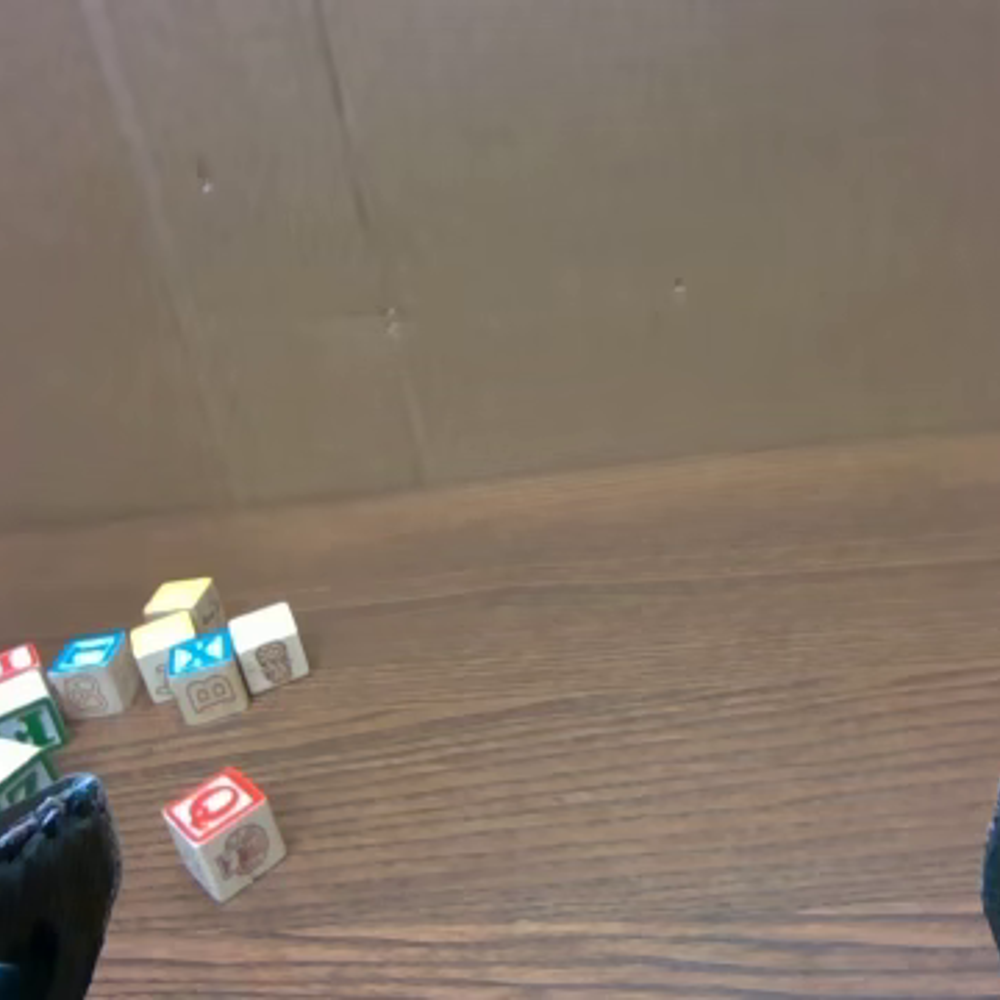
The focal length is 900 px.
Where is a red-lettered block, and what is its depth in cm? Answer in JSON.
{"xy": [223, 818], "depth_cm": 33.3}
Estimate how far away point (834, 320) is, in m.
0.584
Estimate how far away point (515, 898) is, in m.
0.317
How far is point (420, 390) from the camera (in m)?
0.628
